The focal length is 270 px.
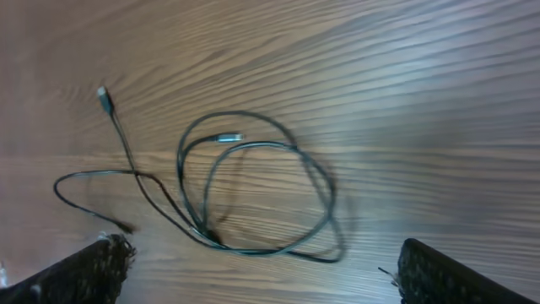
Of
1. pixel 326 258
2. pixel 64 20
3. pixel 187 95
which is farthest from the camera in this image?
pixel 64 20

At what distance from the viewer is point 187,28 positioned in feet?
1.12

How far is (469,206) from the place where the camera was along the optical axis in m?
0.23

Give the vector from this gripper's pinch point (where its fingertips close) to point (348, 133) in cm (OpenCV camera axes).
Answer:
(8.0, -5.1, 17.6)

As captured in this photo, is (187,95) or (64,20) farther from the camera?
(64,20)

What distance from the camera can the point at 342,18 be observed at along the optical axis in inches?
10.09

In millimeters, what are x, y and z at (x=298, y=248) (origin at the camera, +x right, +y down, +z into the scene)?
(36, 114, 318)

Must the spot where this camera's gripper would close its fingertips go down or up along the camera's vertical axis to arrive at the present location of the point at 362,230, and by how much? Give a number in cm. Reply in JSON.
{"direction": "down", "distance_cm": 4.7}

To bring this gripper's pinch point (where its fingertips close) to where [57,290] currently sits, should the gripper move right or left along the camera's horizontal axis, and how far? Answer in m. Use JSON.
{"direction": "left", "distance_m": 0.048}

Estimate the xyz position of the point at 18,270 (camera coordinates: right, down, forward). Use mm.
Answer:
(-670, 323, 732)

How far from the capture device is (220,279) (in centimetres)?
38.5

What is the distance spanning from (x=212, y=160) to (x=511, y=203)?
304 millimetres

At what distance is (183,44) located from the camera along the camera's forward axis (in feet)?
1.15

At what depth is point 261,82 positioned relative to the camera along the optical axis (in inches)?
12.06

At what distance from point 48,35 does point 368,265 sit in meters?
0.63

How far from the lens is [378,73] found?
25.0 cm

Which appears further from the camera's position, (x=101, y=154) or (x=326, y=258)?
(x=101, y=154)

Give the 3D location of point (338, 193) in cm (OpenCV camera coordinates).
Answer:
(7.4, 4.5, 28.5)

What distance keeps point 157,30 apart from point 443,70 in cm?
34.0

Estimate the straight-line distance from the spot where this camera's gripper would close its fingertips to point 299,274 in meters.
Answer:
0.26

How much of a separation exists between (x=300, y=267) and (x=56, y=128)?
1.722ft

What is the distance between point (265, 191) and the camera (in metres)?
0.33

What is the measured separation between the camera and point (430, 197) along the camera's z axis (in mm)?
246

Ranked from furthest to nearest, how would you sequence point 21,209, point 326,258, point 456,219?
point 21,209, point 326,258, point 456,219

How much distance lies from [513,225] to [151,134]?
422 millimetres

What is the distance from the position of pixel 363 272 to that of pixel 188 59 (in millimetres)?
323
